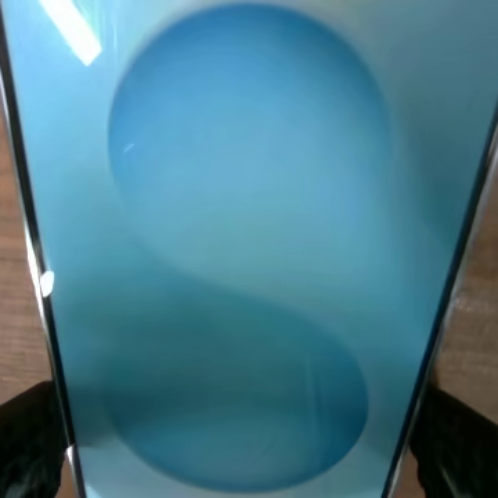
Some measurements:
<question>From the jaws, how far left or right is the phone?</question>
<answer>right by 0.2 cm</answer>
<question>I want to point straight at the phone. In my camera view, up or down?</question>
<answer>up</answer>
